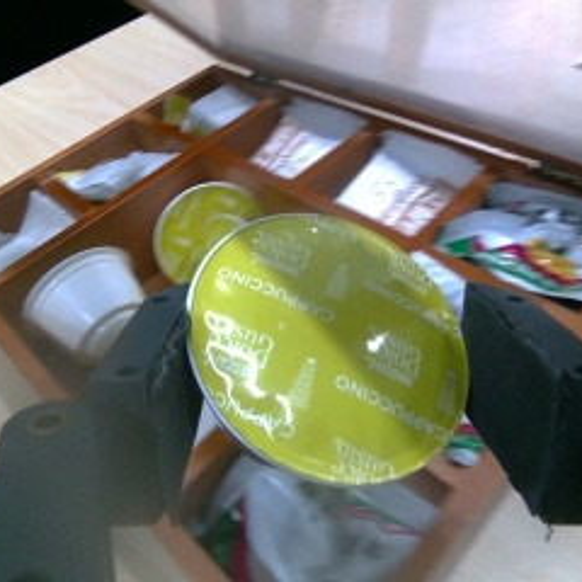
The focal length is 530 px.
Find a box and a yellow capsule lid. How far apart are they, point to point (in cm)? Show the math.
Box: pixel (573, 137), depth ≈ 17.7 cm
Yellow capsule lid: pixel (328, 352), depth ≈ 8.6 cm
Gap in the image plane ≈ 10.9 cm
Depth gap = 17.7 − 8.6 = 9.1 cm
Distance = √(gap in the image plane² + depth gap²) = √(10.9² + 9.1²) = 14.2 cm
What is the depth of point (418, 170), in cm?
24.0
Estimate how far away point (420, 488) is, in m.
0.148
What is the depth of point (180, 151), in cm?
27.9
